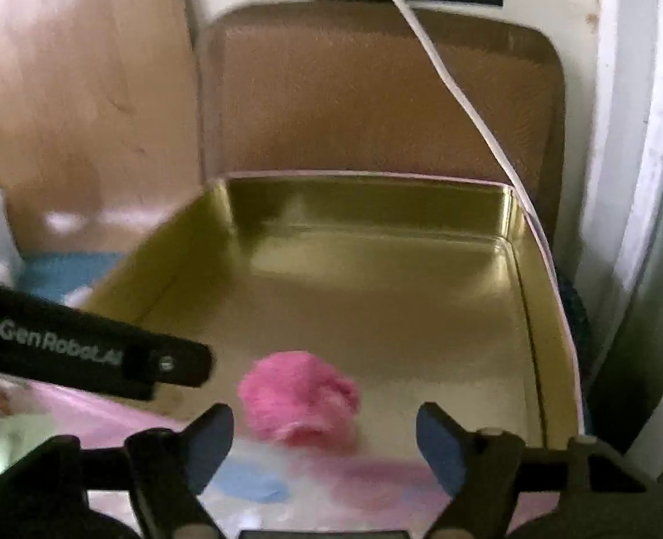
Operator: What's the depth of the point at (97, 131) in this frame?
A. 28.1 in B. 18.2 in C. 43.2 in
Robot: B
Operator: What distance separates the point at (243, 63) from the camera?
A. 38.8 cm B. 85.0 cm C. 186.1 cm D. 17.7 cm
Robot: A
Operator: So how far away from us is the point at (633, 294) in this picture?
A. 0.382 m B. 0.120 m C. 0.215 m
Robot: A
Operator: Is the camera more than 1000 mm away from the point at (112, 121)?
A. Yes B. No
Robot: B
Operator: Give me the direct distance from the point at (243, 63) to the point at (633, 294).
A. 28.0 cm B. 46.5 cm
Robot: B
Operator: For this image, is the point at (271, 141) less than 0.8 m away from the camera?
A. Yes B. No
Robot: A
